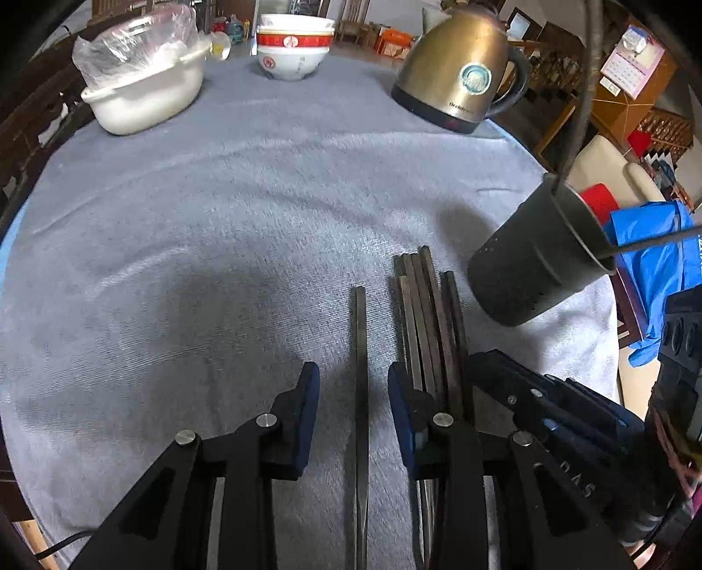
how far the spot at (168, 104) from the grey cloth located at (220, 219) 20.7 centimetres
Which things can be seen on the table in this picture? Kettle, bowls, basin, plastic bag, chopsticks, dark cup, tablecloth
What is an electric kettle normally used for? Boiling water
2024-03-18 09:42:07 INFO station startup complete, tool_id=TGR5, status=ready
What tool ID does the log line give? TGR5
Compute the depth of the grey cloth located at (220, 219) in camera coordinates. 17.3 centimetres
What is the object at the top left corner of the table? It is a white plastic basin with a clear plastic bag in it.
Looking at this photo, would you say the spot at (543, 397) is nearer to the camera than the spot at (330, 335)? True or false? true
